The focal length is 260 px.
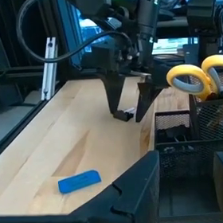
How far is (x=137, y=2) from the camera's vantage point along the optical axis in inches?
13.97

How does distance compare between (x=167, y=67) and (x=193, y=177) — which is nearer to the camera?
(x=193, y=177)

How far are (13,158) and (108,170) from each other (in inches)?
6.07

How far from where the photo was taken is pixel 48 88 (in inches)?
24.11

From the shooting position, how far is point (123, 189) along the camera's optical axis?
0.071 meters

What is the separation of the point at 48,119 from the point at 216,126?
1.103ft

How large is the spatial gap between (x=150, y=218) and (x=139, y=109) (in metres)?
0.349

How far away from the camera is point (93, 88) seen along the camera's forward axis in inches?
24.33

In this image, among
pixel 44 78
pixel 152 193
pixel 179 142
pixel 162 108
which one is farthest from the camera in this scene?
pixel 44 78

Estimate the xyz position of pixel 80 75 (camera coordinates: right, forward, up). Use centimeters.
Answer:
(-7.3, 67.9, 9.1)

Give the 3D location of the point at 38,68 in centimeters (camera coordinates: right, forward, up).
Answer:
(-18.6, 73.3, 11.2)

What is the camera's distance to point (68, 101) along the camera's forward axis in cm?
57.6

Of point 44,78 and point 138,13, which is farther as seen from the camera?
point 44,78

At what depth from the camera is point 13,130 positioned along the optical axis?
49.4 centimetres

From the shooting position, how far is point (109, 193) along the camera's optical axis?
0.069 meters

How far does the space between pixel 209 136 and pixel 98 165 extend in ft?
0.526

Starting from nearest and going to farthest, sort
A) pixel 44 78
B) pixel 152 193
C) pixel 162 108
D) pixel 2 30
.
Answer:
pixel 152 193
pixel 162 108
pixel 44 78
pixel 2 30

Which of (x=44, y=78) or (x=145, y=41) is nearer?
(x=145, y=41)

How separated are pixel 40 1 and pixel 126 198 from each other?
62.0 centimetres

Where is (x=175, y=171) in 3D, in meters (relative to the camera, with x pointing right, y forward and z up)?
(0.078, 0.305, -0.074)

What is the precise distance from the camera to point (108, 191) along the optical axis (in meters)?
0.070

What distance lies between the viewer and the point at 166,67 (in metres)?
0.394

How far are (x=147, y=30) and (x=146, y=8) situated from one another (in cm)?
3.0
